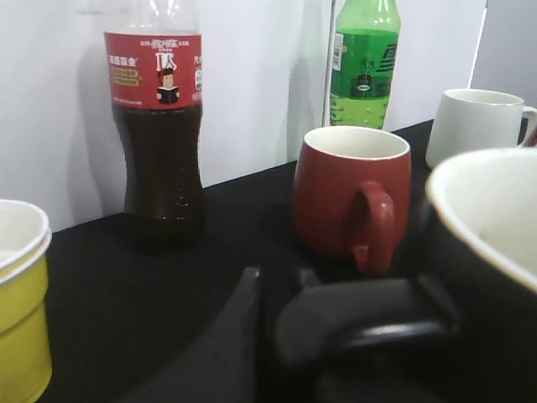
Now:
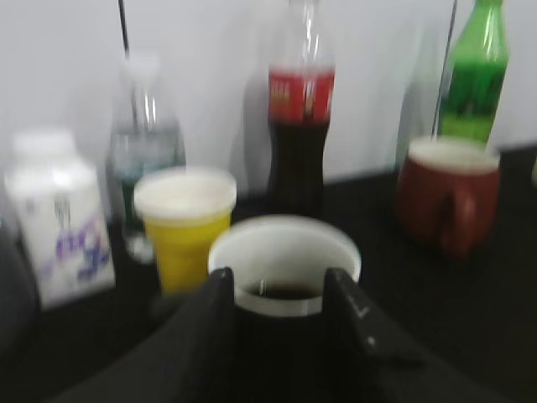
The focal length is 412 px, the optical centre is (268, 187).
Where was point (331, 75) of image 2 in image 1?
[195, 37]
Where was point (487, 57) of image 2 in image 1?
[378, 25]
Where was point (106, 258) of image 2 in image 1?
out of view
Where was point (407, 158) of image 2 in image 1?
[304, 146]
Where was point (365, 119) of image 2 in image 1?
[248, 106]
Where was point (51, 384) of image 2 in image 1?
out of view
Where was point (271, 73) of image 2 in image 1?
[108, 38]
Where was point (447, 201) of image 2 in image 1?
[358, 197]
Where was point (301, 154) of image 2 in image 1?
[166, 150]
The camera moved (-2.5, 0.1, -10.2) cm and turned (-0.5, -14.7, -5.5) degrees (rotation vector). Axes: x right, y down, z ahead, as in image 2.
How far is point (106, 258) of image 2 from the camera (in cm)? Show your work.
Match in image 1: out of view, so can't triangulate
Depth: about 32.0 cm
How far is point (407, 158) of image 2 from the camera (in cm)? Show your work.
Match in image 1: (304, 146)
Lens distortion: small
Corrected for the turn = (304, 146) rotated by (0.5, 14.7, 5.5) degrees = (420, 149)
Parallax in x = 420 - 407 = 13 px
Pixels from centre = 420 - 268 = 152 px
Depth = (focal length * move right - pixels from centre * move ahead) / parallax = (412 * (-2.5) - 152 * (-10.2)) / 13 = (-1030 - (-1550.4)) / 13 = 520.4 / 13 = 40.0 cm
